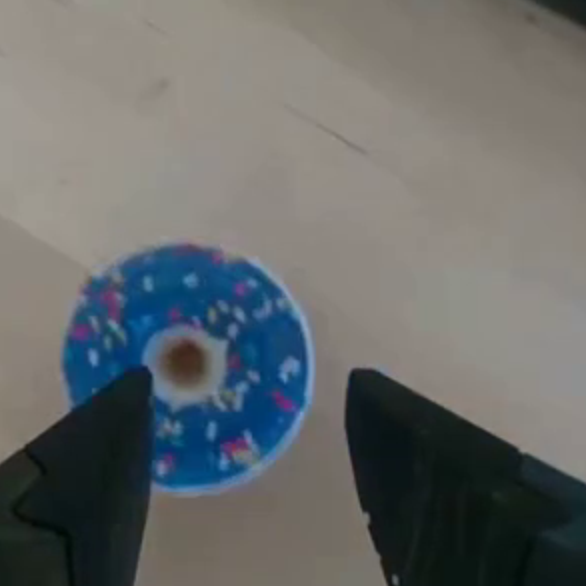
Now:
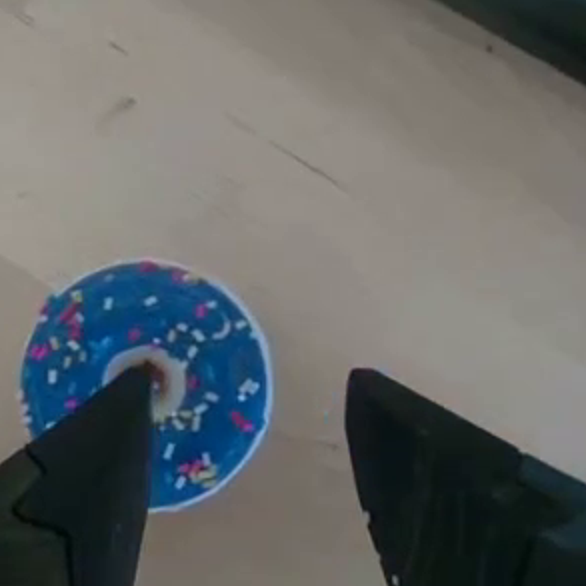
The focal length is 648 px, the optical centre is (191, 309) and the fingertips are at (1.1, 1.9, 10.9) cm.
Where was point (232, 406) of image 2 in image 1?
[273, 385]
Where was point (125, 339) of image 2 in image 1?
[164, 319]
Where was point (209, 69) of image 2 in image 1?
[245, 47]
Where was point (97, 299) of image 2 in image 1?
[136, 279]
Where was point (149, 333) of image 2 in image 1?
[188, 312]
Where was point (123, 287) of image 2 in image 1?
[162, 267]
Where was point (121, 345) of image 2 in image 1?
[160, 325]
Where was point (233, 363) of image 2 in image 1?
[273, 341]
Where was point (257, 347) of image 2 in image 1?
[297, 325]
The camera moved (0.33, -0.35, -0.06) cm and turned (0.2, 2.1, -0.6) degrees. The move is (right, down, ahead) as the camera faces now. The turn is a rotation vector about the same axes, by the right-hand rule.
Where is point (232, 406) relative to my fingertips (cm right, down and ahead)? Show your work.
In image 1: (273, 385)
Lens distortion: small
With the camera's turn undone = (273, 385) rotated by (-0.2, -2.1, 0.6) degrees = (248, 388)
Parallax in y = 388 - 406 = -18 px
Pixels from centre = 388 - 309 = 79 px
Depth = (focal length * move down - pixels from centre * move ahead) / parallax = (648 * (-0.35) - 79 * (-0.06)) / (-18) = (-226.8 - (-4.74)) / (-18) = -222.06 / (-18) = 12.3 cm
Right of the camera = (x - centre x) * depth / focal length = (232 - 191) * 12.3 / 648 = 0.8 cm
Down from the camera = (y - centre y) * depth / focal length = (406 - 309) * 12.3 / 648 = 1.8 cm
Offset = (right, down, depth) - fingertips = (0.8, 1.8, 12.3) - (1.1, 1.9, 10.9) = (-0.3, -0.1, 1.4) cm
Is that point where the fingertips would close? maybe
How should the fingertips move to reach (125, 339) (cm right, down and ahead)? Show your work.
In image 1: (164, 319)
Lens distortion: small
With the camera's turn undone = (164, 319) rotated by (-0.2, -2.1, 0.6) degrees = (140, 321)
Parallax in y = 321 - 339 = -18 px
Pixels from centre = 321 - 309 = 12 px
Depth = (focal length * move down - pixels from centre * move ahead) / parallax = (648 * (-0.35) - 12 * (-0.06)) / (-18) = (-226.8 - (-0.72)) / (-18) = -226.08 / (-18) = 12.6 cm
Right of the camera = (x - centre x) * depth / focal length = (125 - 191) * 12.6 / 648 = -1.3 cm
Down from the camera = (y - centre y) * depth / focal length = (339 - 309) * 12.6 / 648 = 0.6 cm
Offset = (right, down, depth) - fingertips = (-1.3, 0.6, 12.6) - (1.1, 1.9, 10.9) = (-2.4, -1.3, 1.7) cm
Is that point where the fingertips would close? no
